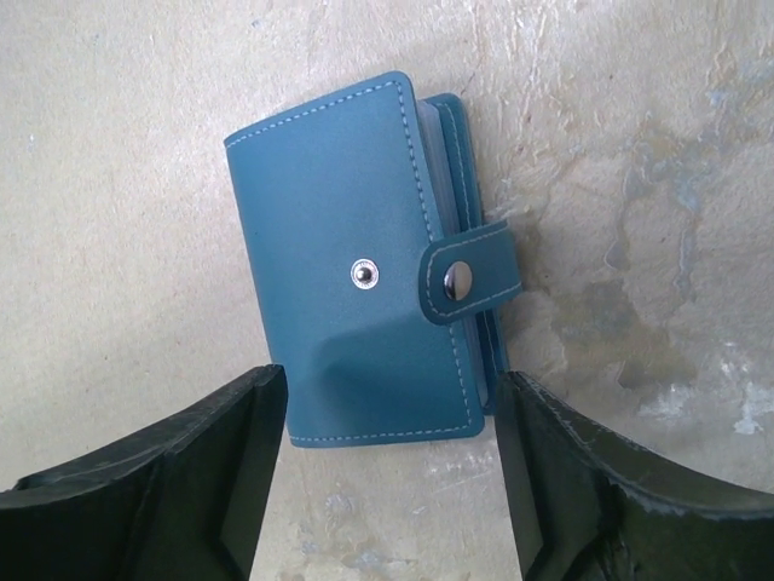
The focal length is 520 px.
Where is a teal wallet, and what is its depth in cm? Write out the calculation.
Position in the image: (385, 271)
Edges: (345, 88), (422, 439)
Span in the image = √((422 - 345)² + (439 - 88)²) = 359 px
Physical span ≈ 10.3 cm
Depth = focal length · physical span / span in the image = 520 · 10.3 / 359 = 14.9 cm
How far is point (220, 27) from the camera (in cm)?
18.7
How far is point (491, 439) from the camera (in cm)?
17.9
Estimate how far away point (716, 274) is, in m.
0.151
